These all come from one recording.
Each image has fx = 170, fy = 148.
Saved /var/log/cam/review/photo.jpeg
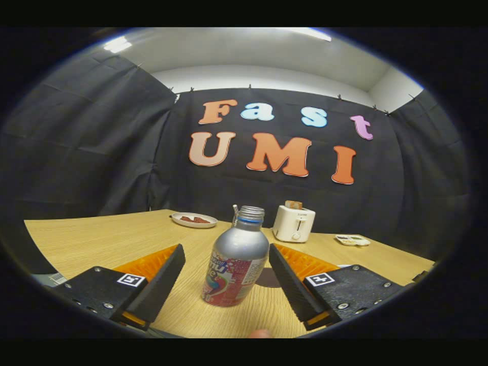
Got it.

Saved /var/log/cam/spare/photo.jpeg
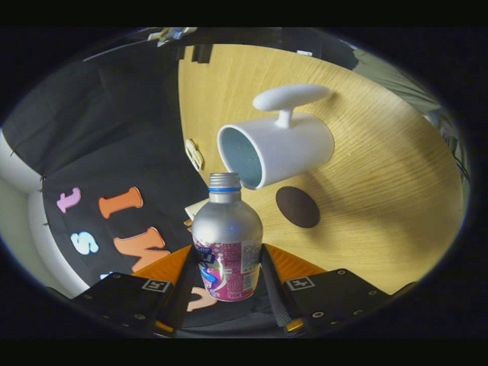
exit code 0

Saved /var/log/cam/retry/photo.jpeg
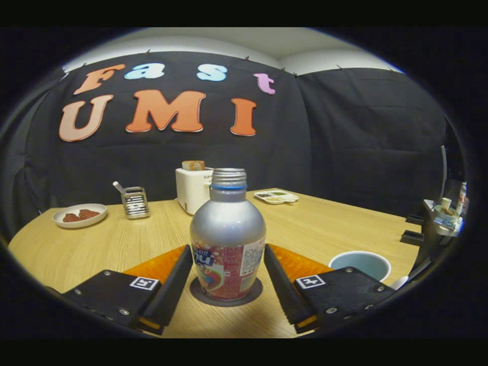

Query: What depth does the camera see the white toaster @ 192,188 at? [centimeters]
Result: 44.6cm
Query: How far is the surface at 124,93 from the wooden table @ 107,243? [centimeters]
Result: 70.0cm
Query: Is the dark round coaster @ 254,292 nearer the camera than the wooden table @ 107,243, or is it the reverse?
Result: The dark round coaster
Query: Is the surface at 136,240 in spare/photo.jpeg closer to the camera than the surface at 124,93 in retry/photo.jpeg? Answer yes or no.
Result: No
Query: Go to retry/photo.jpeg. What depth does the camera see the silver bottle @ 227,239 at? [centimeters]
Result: 11.4cm
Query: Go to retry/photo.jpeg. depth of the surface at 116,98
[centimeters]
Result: 47.2cm
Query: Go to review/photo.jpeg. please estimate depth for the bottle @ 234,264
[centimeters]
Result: 15.1cm
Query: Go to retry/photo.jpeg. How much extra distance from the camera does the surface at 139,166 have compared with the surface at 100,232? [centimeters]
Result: 32.5cm
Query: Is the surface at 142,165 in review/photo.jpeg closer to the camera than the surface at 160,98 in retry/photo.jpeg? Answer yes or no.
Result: No
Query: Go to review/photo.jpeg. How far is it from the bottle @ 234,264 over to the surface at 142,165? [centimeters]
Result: 110.8cm
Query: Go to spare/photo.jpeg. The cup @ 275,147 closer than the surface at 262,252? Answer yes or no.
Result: Yes
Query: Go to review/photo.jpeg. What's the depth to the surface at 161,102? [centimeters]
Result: 106.8cm
